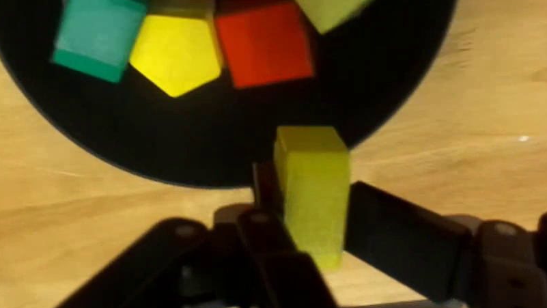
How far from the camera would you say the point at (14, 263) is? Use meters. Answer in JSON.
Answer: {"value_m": 0.35}
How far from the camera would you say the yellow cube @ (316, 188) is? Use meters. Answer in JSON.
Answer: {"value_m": 0.14}
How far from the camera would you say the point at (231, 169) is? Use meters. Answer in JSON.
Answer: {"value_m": 0.23}
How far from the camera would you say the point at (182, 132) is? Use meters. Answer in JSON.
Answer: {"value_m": 0.24}
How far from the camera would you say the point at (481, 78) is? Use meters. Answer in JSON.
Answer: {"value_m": 0.28}
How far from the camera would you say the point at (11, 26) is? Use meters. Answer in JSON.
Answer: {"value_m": 0.18}
